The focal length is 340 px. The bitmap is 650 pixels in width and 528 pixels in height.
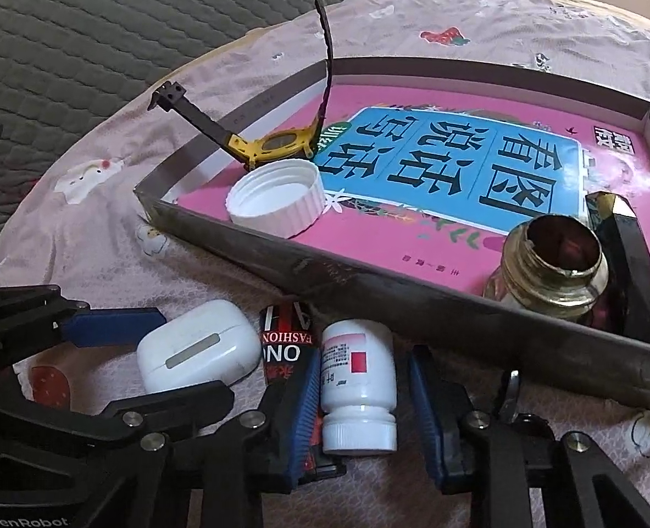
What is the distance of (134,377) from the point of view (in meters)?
0.142

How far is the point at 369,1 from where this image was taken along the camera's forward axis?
0.589 m

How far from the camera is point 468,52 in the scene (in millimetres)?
327

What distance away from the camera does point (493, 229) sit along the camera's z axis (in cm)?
13.6

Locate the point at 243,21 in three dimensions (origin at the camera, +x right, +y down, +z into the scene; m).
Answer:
(-0.225, -0.601, 0.666)

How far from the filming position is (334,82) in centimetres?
30.0

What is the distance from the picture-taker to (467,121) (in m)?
0.204

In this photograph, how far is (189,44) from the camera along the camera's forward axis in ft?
1.947

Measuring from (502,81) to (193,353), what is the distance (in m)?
0.280

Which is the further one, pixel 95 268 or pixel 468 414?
pixel 95 268

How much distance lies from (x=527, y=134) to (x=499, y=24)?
38.5 cm

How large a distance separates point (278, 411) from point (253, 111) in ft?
0.784

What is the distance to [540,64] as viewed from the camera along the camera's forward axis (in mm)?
281

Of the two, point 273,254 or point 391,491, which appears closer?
point 391,491

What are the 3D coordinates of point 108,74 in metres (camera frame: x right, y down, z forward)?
(-0.443, -0.368, 0.489)

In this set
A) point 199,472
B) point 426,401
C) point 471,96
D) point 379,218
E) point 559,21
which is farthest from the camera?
point 559,21

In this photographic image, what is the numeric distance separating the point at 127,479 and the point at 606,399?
142mm

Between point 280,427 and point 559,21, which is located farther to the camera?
point 559,21

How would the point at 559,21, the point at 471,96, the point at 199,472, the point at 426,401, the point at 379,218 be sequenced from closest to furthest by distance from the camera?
1. the point at 199,472
2. the point at 426,401
3. the point at 379,218
4. the point at 471,96
5. the point at 559,21

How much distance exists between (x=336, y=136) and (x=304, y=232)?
0.325ft

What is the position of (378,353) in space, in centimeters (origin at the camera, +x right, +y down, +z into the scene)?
(1.7, 3.0, 10.9)

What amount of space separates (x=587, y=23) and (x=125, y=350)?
0.785 meters

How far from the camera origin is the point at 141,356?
5.24 inches
